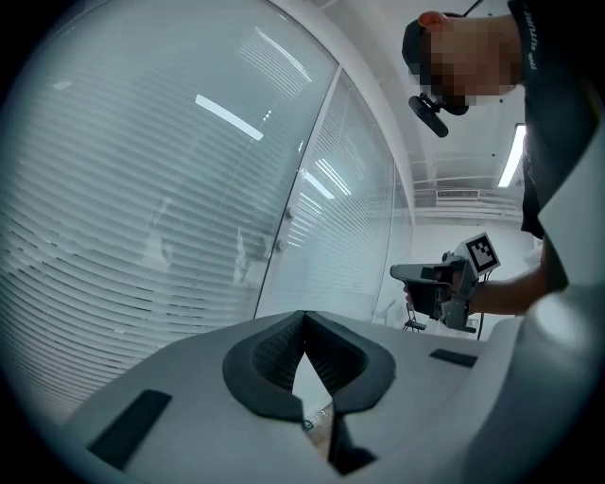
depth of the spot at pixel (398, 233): 1.50 m
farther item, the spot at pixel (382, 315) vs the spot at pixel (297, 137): the spot at pixel (382, 315)
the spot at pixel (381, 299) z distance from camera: 1.20 m
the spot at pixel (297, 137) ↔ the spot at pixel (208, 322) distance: 0.59 m
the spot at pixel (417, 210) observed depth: 2.86 m
